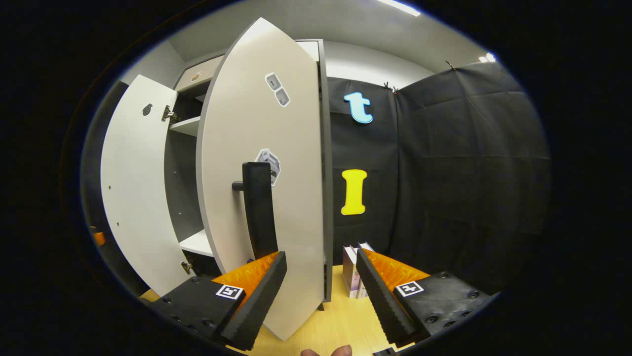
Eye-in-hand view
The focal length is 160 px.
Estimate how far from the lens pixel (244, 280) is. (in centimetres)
That's 8.3 cm.
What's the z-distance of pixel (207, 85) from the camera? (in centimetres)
Around 34.7 cm.
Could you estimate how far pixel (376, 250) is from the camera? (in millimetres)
Roughly 1074 mm from the viewpoint.
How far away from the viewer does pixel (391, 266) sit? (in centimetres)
Estimated at 9.5 cm.
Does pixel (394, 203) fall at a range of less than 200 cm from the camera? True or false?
true
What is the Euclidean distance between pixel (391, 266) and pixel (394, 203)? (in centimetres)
Estimated: 110.4 cm.
